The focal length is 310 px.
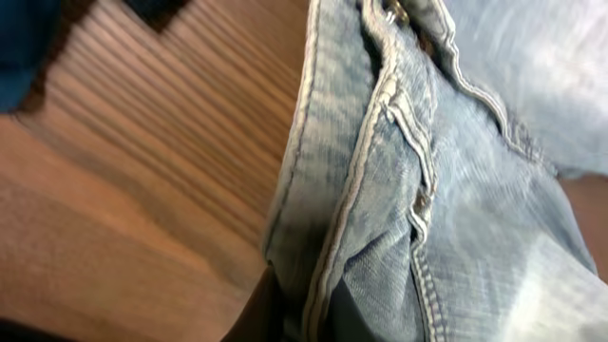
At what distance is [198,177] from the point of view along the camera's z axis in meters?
0.202

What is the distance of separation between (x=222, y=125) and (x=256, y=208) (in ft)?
0.203

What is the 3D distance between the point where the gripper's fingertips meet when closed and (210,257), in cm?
14.2

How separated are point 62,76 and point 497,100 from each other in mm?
301

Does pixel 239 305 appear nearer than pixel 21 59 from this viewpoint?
No

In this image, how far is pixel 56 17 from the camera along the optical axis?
15.8 cm

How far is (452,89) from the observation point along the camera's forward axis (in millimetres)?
237

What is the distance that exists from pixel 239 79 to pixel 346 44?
0.072 meters

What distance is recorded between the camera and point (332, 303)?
0.069m

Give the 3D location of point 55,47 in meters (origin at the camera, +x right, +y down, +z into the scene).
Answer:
(-0.134, -0.067, 0.164)

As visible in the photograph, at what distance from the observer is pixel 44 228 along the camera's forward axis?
0.602 feet

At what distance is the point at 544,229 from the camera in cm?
29.2

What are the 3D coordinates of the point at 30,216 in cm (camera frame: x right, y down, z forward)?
(-16.2, 2.6, 18.0)

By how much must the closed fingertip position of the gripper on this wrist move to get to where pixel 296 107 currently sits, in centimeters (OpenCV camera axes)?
(-0.4, -7.5, 10.3)

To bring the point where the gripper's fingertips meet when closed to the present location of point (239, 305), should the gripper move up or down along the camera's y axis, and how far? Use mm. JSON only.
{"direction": "down", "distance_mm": 68}

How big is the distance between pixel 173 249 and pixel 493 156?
263 mm

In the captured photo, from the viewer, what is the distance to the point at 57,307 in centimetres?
19.7

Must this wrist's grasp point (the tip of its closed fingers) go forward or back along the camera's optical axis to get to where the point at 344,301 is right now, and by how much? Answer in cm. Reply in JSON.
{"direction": "back", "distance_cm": 2.6}

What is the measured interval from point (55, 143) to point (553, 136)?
375 mm

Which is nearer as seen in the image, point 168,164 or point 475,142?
point 168,164

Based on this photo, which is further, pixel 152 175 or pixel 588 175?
pixel 588 175

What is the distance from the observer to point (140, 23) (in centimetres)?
17.2

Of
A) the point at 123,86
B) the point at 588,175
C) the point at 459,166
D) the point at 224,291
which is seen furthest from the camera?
the point at 588,175

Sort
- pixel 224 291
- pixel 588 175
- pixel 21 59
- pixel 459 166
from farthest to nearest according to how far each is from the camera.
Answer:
pixel 588 175 → pixel 459 166 → pixel 224 291 → pixel 21 59

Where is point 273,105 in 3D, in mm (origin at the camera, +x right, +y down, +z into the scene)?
(-21, -44, 204)

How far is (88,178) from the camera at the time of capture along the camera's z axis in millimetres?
184

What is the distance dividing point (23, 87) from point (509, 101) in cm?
32.8
